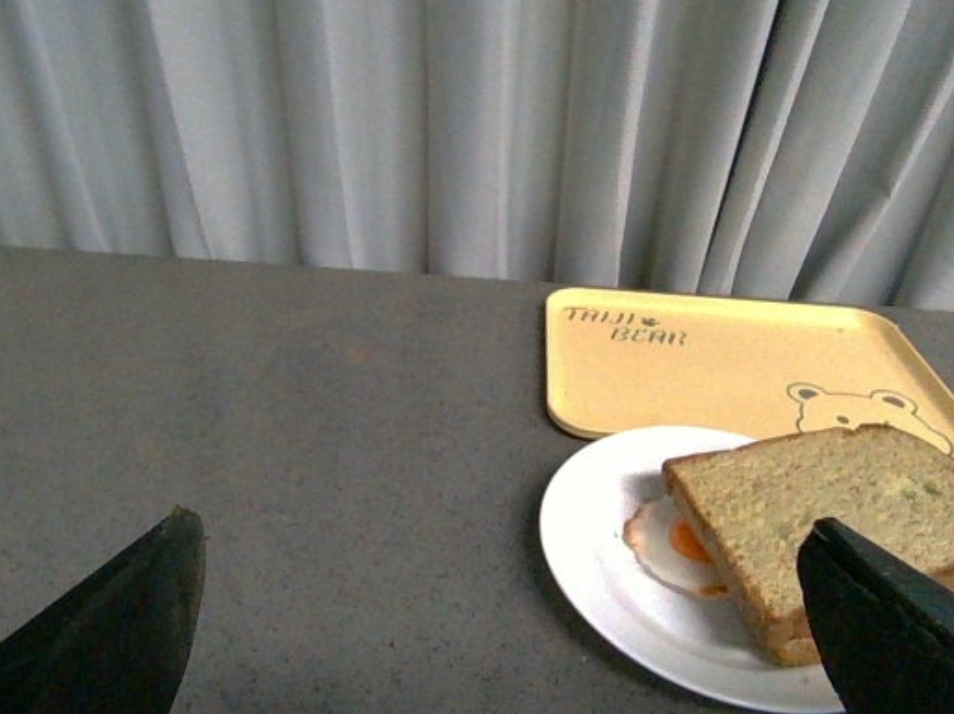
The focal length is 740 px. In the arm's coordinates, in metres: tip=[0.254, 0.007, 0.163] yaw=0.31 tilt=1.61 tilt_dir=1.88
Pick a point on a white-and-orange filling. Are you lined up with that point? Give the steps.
White-and-orange filling: pixel (682, 540)
Going straight down, the gripper lands: below the picture
Error right in the picture ~ 0.138 m
Error up in the picture ~ 0.244 m
Picture right, in the arm's axes = (cos(yaw), sin(yaw)) = (cos(0.31), sin(0.31)) = (0.952, 0.305)
Picture up, in the arm's axes = (-sin(yaw), cos(yaw)) = (-0.305, 0.952)
Move = error right * picture right + error up * picture up = 0.138 * (0.952, 0.305) + 0.244 * (-0.305, 0.952) = (0.057, 0.274) m
Target = tip + move = (0.254, 0.007) + (0.057, 0.274) = (0.311, 0.281) m
Length of the move = sqrt(0.057**2 + 0.274**2) = 0.280 m
Lined up (within 0.02 m)? 0.280 >= 0.02, so no
